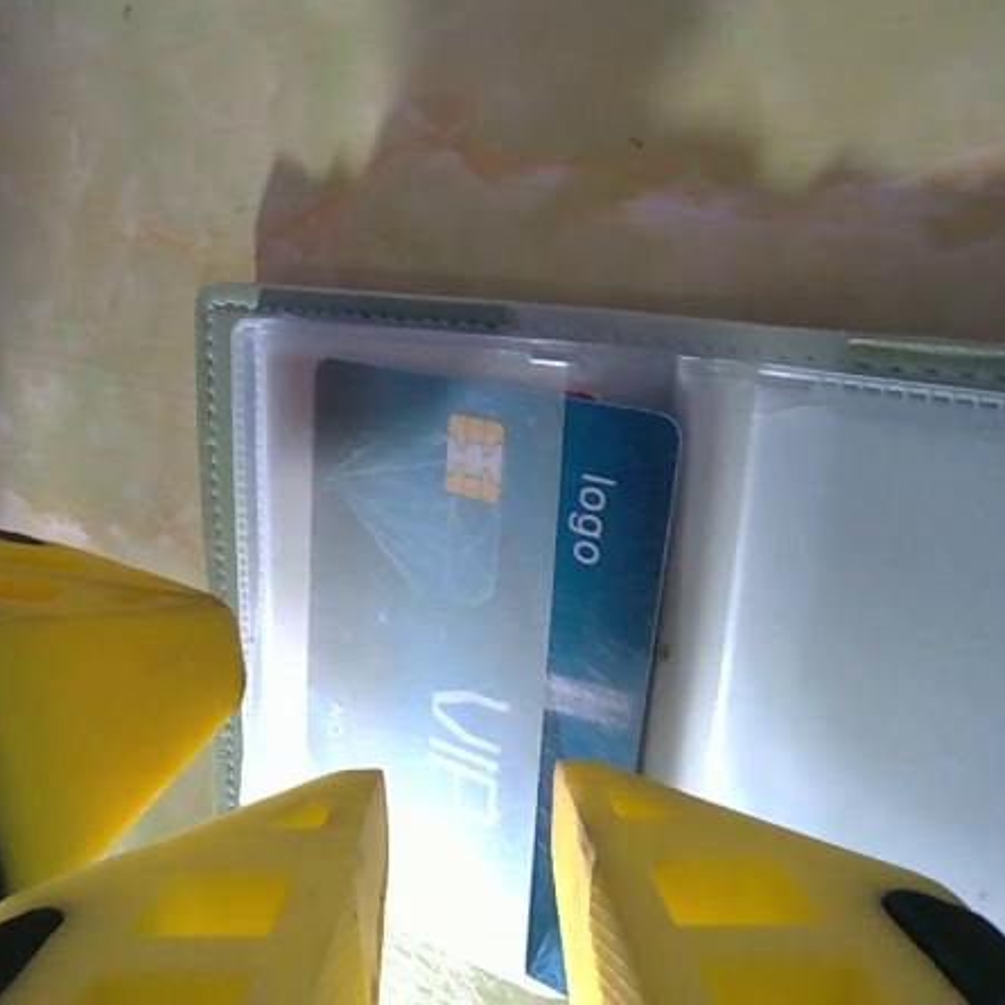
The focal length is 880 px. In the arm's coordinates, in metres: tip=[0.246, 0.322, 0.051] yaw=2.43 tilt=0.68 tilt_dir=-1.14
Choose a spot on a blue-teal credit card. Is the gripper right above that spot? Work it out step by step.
Blue-teal credit card: pixel (473, 577)
Going straight down, the gripper lands at: (587, 715)
Error right in the image: about -0.016 m
Error up in the image: about 0.017 m
Image right, in the arm's axes = (cos(yaw), sin(yaw)) = (cos(2.43), sin(2.43)) = (-0.757, 0.653)
Image up, in the arm's axes = (-sin(yaw), cos(yaw)) = (-0.653, -0.757)
Move = error right * image right + error up * image up = -0.016 * (-0.757, 0.653) + 0.017 * (-0.653, -0.757) = (0.001, -0.023) m
Goal = tip + move = (0.246, 0.322) + (0.001, -0.023) = (0.247, 0.299) m
Distance to move = sqrt(0.001^2 + (-0.023)^2) = 0.023 m
Lined up (within 0.02 m)? 0.023 >= 0.02, so no
